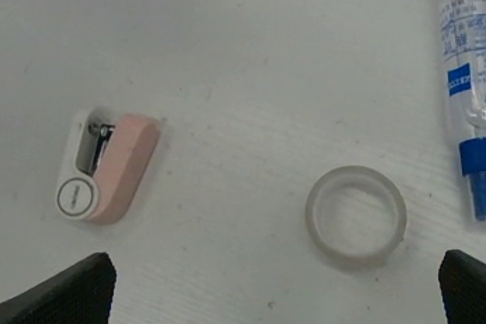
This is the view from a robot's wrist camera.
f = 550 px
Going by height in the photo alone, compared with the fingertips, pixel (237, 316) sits lower.
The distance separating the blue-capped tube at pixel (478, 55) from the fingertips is 17.0 centimetres.
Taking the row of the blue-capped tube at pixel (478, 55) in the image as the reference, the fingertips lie below it.
